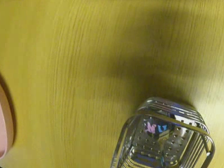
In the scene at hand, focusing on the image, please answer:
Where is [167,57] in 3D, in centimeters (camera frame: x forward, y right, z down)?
(21.1, 6.4, -3.8)

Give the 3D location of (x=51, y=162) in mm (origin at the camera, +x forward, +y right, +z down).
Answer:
(299, -119, 154)

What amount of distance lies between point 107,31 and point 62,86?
0.110 meters

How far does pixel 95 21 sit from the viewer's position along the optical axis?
0.247 metres

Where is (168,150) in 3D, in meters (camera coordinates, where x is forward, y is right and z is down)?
(0.207, 0.069, 0.095)

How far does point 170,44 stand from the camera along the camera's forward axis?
209 mm

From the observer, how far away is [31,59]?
0.296 metres

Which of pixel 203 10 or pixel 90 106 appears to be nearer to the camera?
pixel 203 10

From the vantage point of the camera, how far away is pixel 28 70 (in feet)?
0.984

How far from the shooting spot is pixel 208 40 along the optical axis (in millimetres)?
191

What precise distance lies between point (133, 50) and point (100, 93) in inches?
3.04

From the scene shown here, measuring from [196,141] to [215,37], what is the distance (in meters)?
0.147

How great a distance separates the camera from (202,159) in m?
0.200

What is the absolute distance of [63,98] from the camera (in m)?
0.272

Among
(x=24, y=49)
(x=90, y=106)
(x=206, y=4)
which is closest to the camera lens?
(x=206, y=4)

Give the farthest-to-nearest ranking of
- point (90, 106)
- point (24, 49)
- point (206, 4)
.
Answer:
point (24, 49)
point (90, 106)
point (206, 4)

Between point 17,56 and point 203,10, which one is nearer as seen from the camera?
point 203,10

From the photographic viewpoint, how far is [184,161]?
0.200m

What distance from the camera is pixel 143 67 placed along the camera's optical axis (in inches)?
8.78

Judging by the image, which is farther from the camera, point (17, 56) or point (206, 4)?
point (17, 56)

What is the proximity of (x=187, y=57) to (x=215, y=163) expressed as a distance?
0.166 m

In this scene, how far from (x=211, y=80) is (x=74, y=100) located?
0.186 metres

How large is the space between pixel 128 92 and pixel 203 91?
0.094 meters
